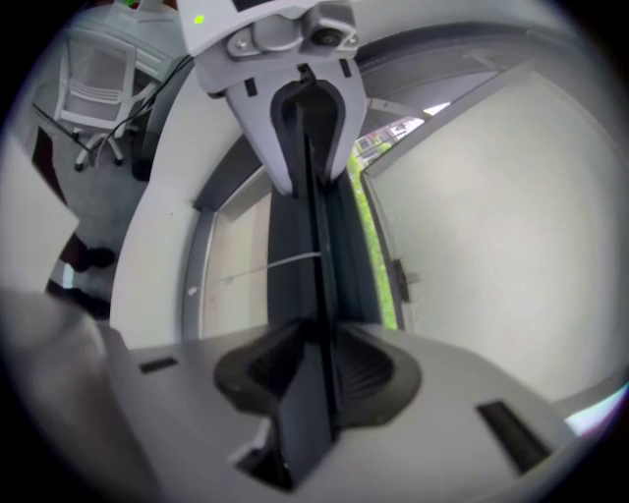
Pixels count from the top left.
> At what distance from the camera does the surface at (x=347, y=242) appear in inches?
Approximately 5 inches
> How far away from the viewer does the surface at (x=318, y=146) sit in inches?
Approximately 5 inches
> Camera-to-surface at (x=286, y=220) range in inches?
Approximately 7 inches
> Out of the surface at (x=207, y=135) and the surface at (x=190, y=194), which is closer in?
The surface at (x=207, y=135)
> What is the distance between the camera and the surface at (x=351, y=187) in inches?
Approximately 5 inches
